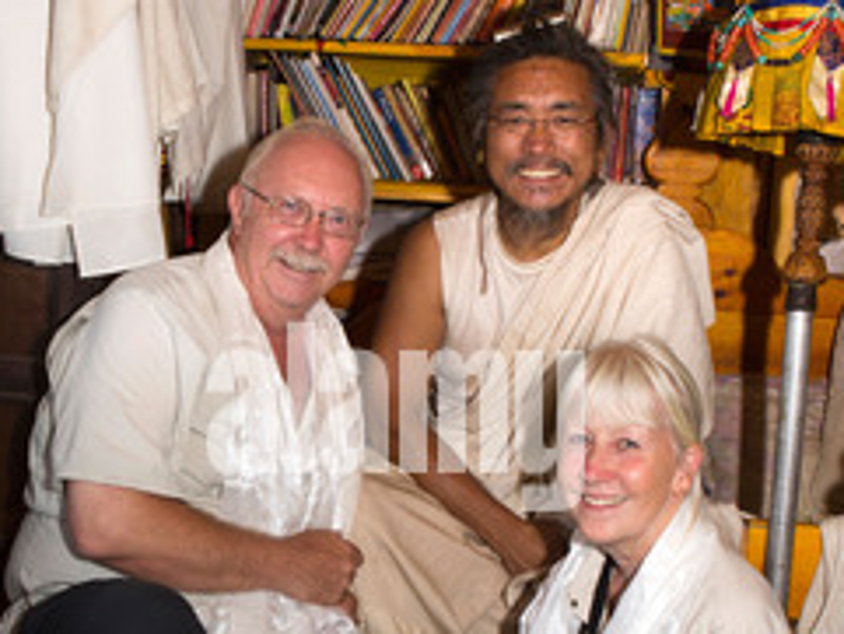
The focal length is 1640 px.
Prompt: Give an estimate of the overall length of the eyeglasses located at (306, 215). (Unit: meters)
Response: ~0.14 m

